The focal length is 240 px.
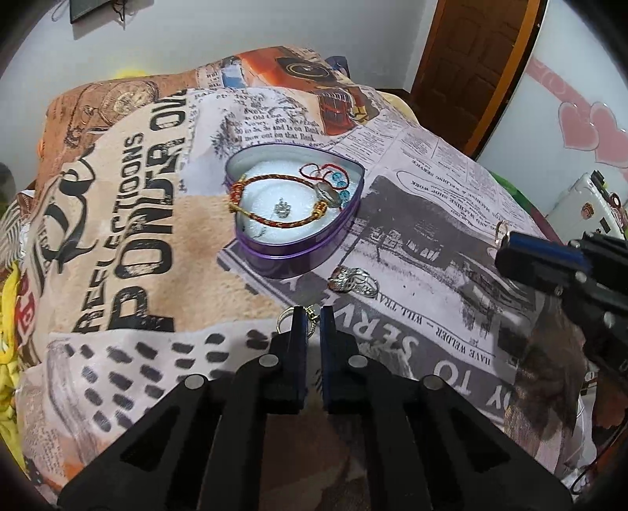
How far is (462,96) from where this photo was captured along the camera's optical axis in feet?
4.11

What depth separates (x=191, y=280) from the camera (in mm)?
129

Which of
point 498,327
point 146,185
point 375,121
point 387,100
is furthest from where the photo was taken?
point 387,100

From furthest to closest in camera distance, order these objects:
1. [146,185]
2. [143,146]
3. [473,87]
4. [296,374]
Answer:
[473,87] > [143,146] > [146,185] > [296,374]

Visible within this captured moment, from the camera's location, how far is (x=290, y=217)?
148 mm

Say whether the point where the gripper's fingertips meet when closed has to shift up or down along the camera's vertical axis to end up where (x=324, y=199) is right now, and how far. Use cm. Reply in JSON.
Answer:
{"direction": "up", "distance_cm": 7.0}

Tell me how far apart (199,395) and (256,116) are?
0.815 ft

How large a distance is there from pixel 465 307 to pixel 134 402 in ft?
0.64

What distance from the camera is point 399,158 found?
221mm

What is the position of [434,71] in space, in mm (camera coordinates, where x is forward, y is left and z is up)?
(1329, -943, 1439)

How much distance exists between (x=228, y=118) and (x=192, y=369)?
0.708ft

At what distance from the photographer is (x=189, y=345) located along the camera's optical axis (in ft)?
0.34

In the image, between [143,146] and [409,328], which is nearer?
[409,328]

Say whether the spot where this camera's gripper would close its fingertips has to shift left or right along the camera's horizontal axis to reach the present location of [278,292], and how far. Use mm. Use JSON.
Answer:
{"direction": "left", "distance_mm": 22}

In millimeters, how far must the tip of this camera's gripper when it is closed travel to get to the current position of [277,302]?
24

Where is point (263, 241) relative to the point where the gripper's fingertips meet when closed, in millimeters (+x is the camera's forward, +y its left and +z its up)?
(5, 29, 41)

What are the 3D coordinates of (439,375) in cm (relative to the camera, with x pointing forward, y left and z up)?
(10.8, -6.9, -6.7)

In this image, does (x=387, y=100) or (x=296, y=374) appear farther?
(x=387, y=100)

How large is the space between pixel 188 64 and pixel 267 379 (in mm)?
1370

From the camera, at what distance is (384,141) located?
0.24m

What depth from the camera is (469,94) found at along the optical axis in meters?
1.19

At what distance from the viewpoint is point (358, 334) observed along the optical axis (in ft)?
0.42

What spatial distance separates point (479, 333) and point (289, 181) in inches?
6.54

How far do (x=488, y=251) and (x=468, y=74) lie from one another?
1849 millimetres

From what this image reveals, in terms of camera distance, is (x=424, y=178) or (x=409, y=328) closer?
(x=409, y=328)

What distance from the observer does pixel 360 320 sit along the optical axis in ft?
0.43

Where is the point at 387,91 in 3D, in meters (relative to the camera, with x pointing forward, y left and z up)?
(1.673, -0.628, 1.394)
